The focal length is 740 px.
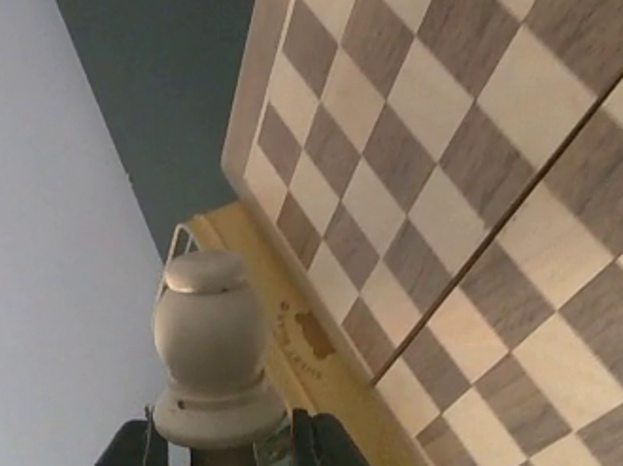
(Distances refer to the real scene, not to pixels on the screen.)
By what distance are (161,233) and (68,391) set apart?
0.612 ft

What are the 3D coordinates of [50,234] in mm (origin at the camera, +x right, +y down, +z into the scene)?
(-255, 2, 697)

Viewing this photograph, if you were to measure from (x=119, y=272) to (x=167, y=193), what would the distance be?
17.2 centimetres

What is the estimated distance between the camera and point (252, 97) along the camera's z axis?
1.130 feet

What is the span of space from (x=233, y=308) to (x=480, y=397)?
0.215 m

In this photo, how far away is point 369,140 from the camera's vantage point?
0.277m

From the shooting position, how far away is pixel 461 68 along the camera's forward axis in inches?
8.83

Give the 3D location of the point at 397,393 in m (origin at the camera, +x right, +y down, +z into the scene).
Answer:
(0.036, 0.068, 0.328)

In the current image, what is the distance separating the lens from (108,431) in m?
0.692

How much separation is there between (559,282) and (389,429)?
0.490 feet

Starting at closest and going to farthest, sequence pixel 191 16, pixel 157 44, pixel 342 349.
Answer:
1. pixel 342 349
2. pixel 191 16
3. pixel 157 44

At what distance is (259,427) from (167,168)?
19.47 inches

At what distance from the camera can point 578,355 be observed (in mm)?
230

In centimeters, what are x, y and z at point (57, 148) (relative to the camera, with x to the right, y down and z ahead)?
(-25.5, -8.5, 71.4)

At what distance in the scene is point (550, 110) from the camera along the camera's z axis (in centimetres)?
20.4

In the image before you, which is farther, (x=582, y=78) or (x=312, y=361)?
(x=312, y=361)

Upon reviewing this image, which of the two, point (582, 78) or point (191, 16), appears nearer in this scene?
point (582, 78)

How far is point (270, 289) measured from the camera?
0.381 metres

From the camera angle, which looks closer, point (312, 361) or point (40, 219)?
point (312, 361)

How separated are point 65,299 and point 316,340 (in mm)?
398

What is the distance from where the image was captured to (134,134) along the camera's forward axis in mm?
599

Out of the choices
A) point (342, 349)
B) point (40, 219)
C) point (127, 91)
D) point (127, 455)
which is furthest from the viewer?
point (40, 219)

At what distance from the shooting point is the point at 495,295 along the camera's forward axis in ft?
0.823
